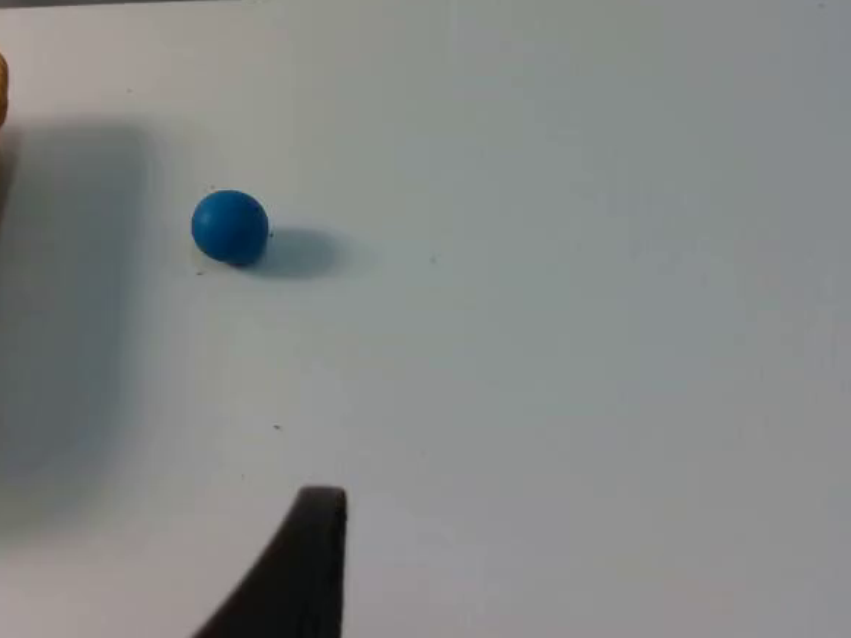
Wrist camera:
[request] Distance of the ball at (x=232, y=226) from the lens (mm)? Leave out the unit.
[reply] 484
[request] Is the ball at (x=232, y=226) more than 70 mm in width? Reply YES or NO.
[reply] NO
